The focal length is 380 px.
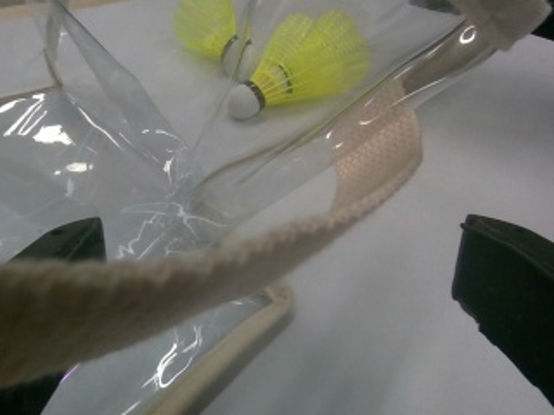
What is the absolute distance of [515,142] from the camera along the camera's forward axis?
0.32 meters

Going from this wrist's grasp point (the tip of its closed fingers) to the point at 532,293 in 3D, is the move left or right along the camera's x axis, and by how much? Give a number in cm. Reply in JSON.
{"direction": "right", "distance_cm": 4.9}

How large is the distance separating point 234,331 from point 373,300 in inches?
2.92

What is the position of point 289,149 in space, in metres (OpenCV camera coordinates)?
(0.008, -0.040, 0.264)

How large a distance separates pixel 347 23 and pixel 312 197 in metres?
0.16

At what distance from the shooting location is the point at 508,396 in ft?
0.56

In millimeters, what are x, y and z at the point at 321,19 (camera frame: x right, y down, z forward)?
(33, -144, 290)

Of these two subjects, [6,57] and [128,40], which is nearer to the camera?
[6,57]

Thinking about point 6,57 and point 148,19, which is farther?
point 148,19

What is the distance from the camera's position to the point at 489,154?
11.87 inches

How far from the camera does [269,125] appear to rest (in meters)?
0.28

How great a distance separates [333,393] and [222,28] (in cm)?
28.2

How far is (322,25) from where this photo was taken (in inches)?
11.34

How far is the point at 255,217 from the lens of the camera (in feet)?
0.71

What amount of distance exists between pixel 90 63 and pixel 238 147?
0.16 meters

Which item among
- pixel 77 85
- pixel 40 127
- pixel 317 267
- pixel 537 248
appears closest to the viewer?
pixel 537 248

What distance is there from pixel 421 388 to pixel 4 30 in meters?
0.42

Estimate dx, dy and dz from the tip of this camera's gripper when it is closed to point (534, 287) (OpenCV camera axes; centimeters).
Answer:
(4.9, 0.8, -3.9)

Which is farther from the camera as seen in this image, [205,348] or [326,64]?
[326,64]

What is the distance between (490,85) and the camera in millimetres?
390

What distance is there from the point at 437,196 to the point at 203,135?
6.37 inches

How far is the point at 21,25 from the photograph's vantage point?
334 mm

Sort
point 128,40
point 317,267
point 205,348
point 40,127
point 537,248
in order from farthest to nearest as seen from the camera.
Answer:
point 128,40
point 40,127
point 317,267
point 205,348
point 537,248

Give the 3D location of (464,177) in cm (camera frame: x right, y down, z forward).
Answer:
(13.1, -2.1, 27.6)

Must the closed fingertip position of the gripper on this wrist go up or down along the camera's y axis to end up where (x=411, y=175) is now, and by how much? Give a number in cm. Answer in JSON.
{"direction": "up", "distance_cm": 2.9}

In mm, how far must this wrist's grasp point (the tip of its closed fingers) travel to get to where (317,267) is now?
91

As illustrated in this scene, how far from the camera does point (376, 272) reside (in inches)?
7.99
